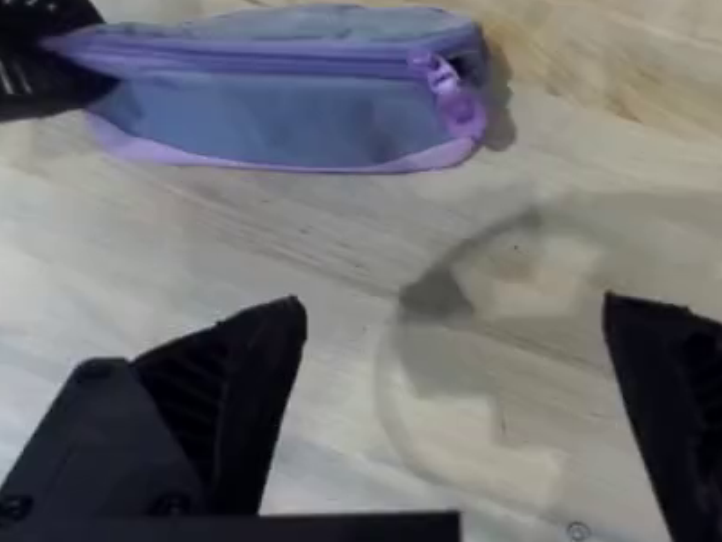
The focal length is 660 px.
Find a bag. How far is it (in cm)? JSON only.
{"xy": [323, 87], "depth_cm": 28.0}
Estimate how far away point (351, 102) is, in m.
0.289
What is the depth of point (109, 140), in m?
0.358
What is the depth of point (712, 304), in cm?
35.6
